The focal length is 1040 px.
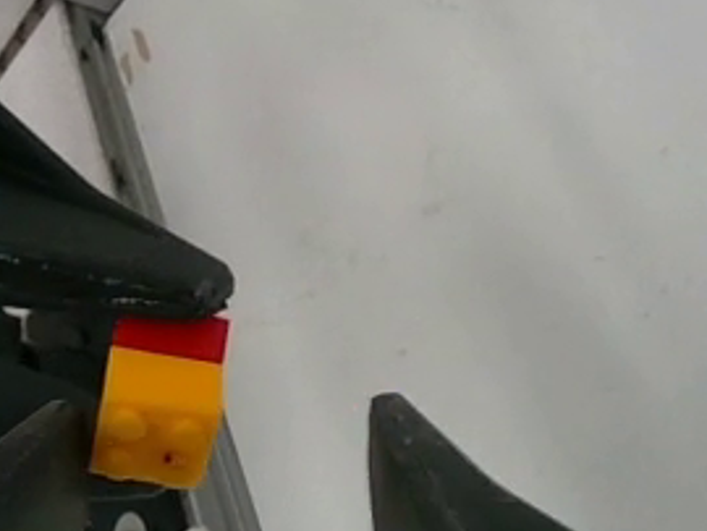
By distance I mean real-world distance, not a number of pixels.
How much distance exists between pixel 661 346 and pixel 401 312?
0.400 ft

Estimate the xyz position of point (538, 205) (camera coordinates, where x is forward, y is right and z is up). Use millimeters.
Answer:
(422, 73, 24)

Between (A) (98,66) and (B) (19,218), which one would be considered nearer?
(B) (19,218)

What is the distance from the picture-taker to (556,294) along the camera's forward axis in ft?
1.343

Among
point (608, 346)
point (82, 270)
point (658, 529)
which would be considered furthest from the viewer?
point (608, 346)

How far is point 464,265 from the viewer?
0.442 metres

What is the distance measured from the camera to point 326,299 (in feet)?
1.622

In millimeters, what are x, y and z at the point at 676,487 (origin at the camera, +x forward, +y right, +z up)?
(363, 110, -76)

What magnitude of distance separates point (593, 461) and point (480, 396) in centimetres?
5.7

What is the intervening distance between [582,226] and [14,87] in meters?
0.493

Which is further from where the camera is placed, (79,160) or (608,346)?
(79,160)

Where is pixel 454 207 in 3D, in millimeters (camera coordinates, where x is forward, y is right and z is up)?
(450, 42, 25)

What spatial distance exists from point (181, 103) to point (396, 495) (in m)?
0.514

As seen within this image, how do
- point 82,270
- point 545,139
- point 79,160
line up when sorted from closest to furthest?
point 82,270
point 545,139
point 79,160

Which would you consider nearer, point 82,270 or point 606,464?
point 82,270

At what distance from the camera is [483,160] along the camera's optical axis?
17.50 inches

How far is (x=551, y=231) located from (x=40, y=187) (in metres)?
0.282

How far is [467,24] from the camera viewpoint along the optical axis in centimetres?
46.3

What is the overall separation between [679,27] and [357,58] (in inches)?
6.51

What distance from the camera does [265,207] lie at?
0.536 m

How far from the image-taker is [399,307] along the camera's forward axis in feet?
1.516

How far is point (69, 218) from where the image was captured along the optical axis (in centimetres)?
15.4

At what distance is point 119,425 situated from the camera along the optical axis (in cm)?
14.1
